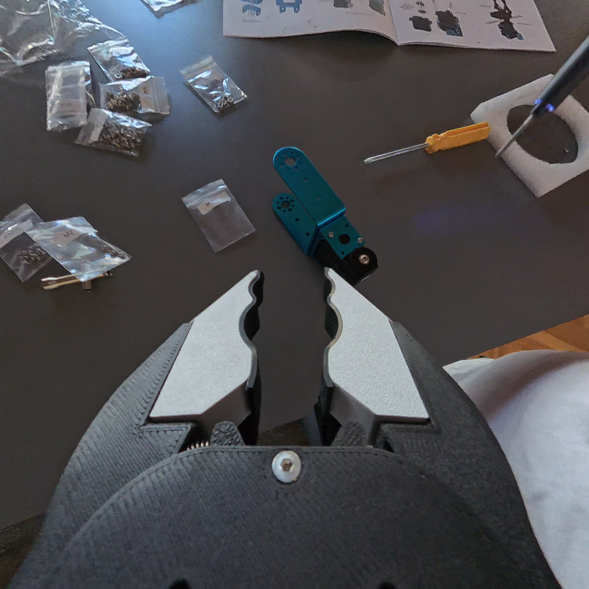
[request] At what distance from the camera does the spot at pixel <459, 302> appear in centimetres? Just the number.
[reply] 22.3
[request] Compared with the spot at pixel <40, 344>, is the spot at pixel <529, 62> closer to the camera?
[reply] no
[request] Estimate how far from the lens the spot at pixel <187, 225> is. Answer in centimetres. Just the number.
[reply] 22.1
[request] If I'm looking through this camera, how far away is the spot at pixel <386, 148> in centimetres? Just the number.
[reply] 26.0
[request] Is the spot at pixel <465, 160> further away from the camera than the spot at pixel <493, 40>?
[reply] no
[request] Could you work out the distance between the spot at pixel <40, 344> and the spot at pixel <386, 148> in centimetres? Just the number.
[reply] 35.5
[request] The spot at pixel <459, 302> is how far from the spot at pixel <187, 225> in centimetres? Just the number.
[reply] 25.3
